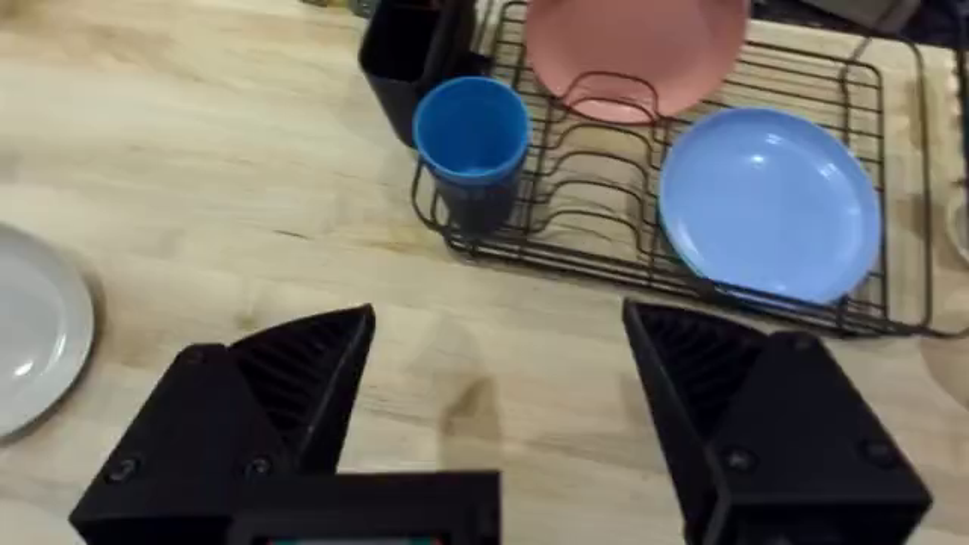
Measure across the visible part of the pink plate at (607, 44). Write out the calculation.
True span ~ 17.0 cm
Edges: (530, 62), (733, 62)
Span in pixels = 733 - 530 = 203 px
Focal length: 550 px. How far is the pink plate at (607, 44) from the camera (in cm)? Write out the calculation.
Depth = focal length * true span / span in pixels = 550 * 17.0 / 203 = 46.1 cm
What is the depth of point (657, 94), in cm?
50.1
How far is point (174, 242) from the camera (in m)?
0.485
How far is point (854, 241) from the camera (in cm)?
44.6
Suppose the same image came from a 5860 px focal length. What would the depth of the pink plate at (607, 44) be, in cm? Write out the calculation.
Depth = focal length * true span / span in pixels = 5860 * 17.0 / 203 = 490.7 cm
